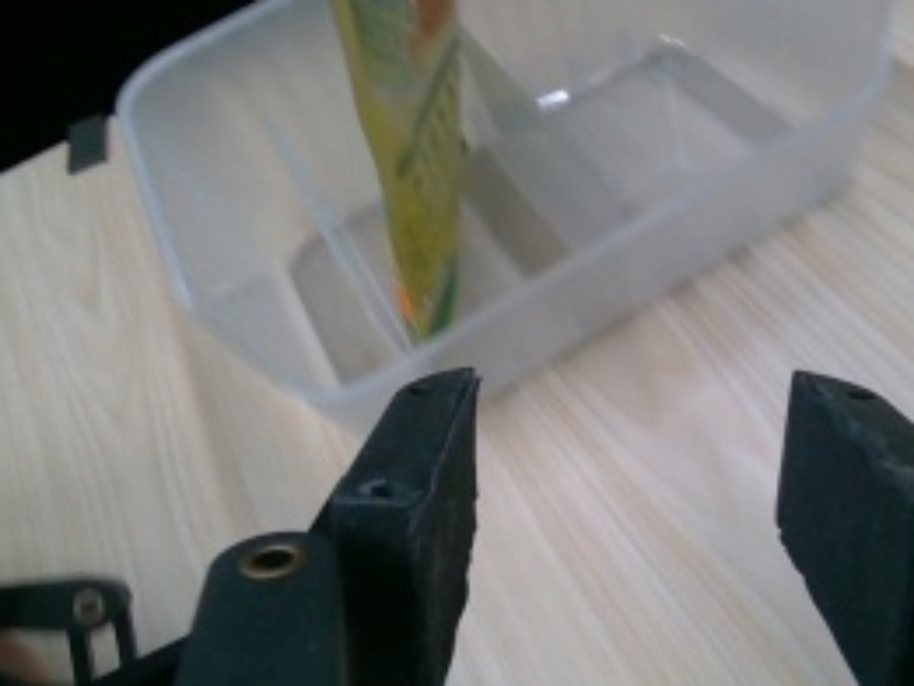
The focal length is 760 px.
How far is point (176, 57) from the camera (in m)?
0.27
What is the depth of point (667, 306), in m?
0.28
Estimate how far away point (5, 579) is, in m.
0.27
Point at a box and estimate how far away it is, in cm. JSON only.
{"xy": [677, 71], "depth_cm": 34.4}
